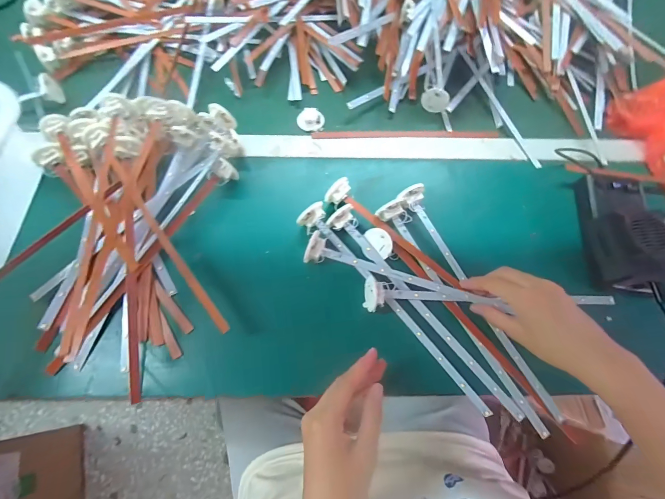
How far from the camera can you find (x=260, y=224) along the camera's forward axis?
1.289 ft

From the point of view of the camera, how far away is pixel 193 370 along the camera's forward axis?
1.085 ft

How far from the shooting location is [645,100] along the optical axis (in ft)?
1.437

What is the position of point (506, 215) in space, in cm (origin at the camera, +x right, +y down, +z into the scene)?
(22.9, -4.5, 40.5)

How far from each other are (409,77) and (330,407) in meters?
0.473

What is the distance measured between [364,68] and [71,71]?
1.491ft

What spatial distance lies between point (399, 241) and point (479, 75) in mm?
316

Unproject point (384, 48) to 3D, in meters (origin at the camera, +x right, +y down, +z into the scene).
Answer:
(0.077, -0.297, 0.456)

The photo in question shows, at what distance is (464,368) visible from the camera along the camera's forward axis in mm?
332

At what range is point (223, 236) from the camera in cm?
38.5

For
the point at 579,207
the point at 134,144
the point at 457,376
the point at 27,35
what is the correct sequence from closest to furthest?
1. the point at 457,376
2. the point at 134,144
3. the point at 579,207
4. the point at 27,35

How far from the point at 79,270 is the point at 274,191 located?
0.236m

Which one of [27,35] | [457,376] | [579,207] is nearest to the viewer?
[457,376]

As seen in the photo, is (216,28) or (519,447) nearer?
(216,28)

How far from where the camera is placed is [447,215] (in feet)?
1.383

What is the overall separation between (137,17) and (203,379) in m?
0.560

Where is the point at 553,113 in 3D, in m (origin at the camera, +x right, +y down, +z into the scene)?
(0.342, -0.210, 0.477)

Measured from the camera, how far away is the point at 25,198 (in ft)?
1.217

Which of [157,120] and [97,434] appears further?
[97,434]

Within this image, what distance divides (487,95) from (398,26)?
175mm

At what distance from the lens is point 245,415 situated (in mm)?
548

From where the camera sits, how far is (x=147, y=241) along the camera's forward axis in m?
0.363

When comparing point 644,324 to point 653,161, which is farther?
point 653,161
